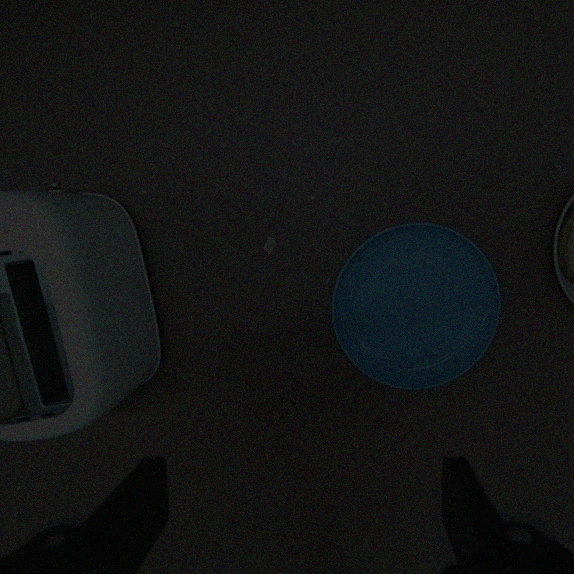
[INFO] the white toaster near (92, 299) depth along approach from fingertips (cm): 26
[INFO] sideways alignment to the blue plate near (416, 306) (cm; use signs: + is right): 11
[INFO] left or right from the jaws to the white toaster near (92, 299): left
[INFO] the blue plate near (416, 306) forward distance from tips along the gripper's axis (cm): 40
